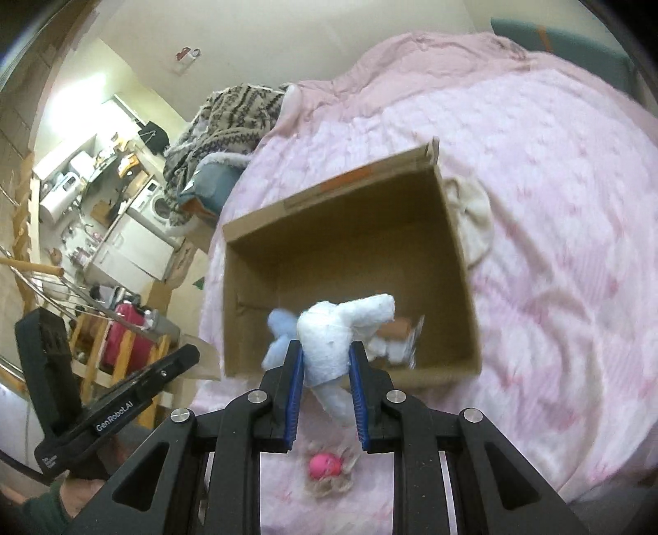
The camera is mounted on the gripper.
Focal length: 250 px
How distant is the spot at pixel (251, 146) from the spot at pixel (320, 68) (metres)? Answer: About 0.941 metres
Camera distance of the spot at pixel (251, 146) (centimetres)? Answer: About 73.3 centimetres
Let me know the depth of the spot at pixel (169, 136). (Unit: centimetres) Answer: About 237.7 centimetres
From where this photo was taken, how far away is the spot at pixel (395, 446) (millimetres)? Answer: About 64 millimetres
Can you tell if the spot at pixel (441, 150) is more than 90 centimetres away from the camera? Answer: No
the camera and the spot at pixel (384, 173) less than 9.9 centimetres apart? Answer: No
